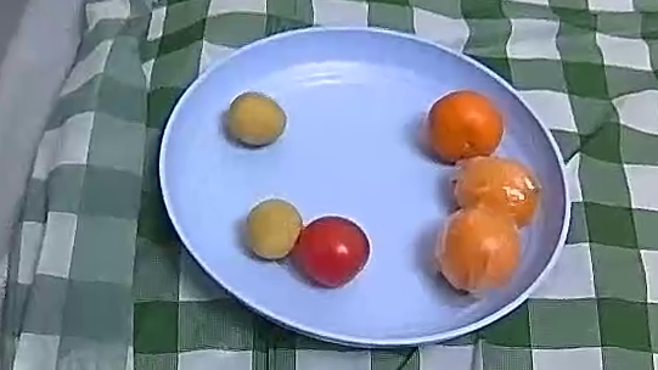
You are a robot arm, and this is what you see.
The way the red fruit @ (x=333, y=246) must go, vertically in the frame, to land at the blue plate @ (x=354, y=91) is up.
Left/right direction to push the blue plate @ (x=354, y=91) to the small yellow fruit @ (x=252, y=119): left.
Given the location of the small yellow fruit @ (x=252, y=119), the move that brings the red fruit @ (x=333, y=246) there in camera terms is 0.034 m to the left, 0.060 m up and 0.047 m forward.
